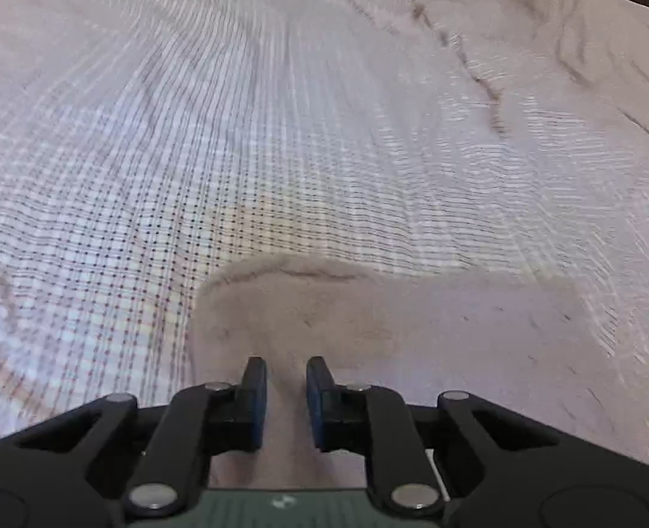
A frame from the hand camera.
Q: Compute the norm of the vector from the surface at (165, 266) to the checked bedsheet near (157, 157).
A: Looks like 10.2 cm.
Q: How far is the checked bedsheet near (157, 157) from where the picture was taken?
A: It's roughly 30.0 cm from the lens.
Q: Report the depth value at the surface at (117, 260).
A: It's 23.3 cm away.
